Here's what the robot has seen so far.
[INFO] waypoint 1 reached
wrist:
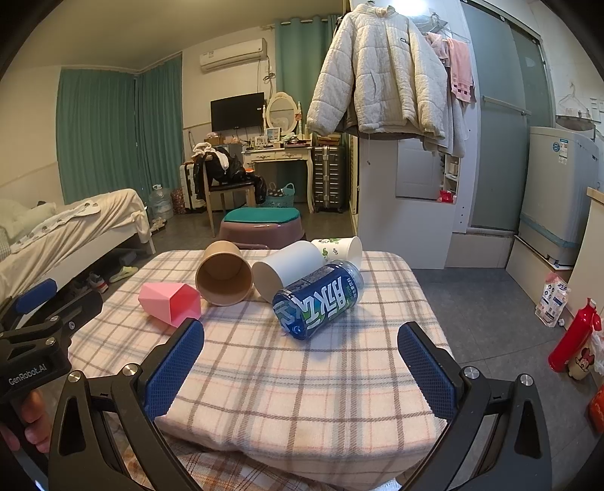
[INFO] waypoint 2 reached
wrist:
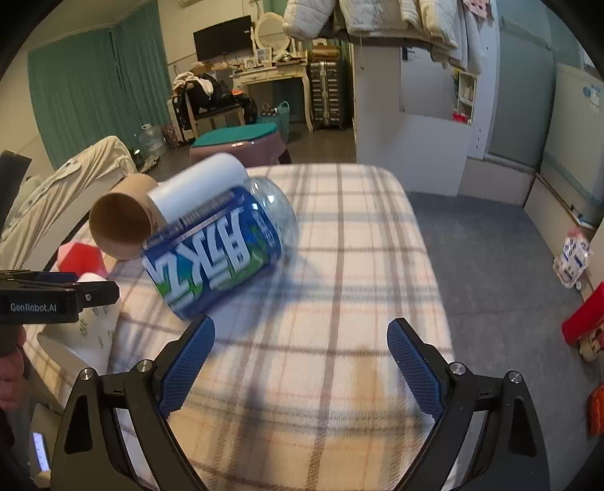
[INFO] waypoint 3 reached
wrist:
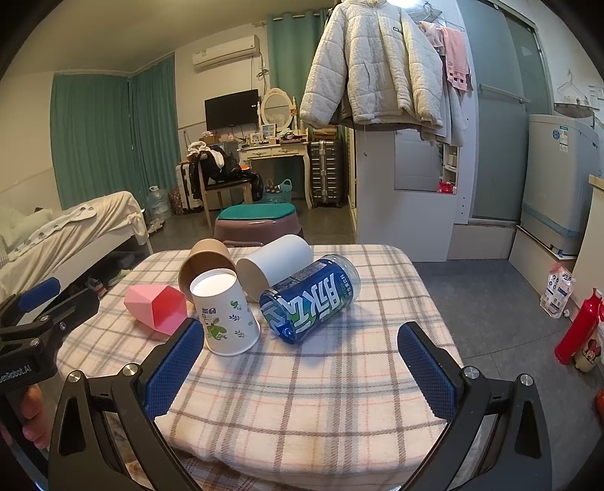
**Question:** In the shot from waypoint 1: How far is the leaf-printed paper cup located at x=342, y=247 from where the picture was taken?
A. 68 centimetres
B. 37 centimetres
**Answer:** B. 37 centimetres

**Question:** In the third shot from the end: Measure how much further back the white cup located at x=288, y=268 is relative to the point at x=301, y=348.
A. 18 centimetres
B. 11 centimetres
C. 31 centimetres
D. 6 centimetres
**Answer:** D. 6 centimetres

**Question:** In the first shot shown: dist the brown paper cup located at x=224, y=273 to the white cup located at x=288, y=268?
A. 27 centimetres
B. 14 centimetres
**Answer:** B. 14 centimetres

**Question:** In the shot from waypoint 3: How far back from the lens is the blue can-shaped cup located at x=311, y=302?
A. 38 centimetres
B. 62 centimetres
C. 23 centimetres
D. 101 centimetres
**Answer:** C. 23 centimetres

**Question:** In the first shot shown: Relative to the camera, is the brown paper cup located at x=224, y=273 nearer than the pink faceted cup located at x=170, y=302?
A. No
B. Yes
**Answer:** A. No

